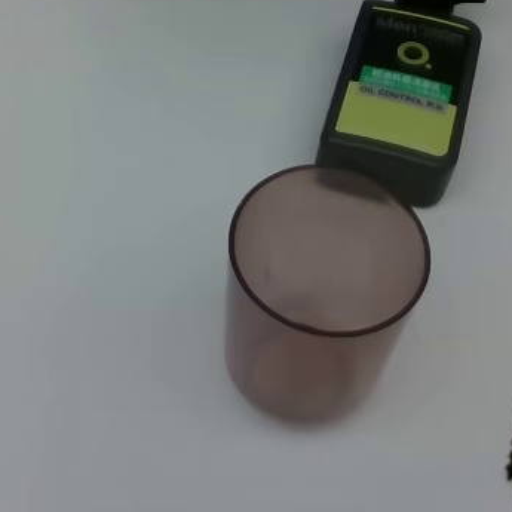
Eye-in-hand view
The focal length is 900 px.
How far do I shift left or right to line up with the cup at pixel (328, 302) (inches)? right 2
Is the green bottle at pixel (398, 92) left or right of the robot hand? right
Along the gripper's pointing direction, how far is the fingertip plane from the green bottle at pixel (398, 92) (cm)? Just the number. 31
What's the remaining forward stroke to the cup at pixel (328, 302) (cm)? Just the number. 23
